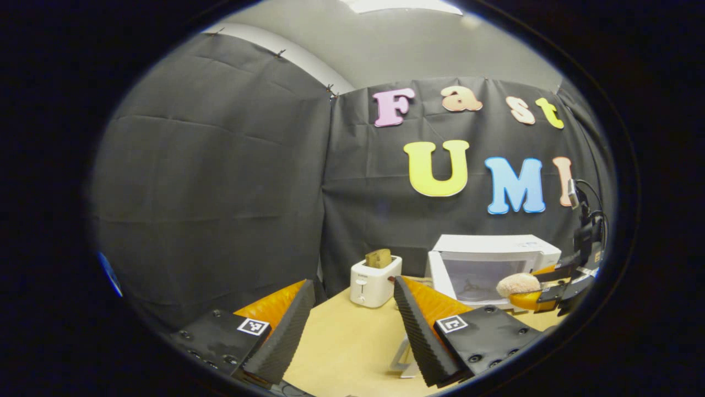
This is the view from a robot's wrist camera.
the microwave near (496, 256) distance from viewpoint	33.7 centimetres
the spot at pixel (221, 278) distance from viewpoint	50.6 centimetres
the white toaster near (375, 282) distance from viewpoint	51.2 centimetres
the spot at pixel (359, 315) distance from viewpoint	48.2 centimetres
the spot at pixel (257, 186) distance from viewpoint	69.8 centimetres
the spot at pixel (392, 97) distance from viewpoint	101.5 centimetres
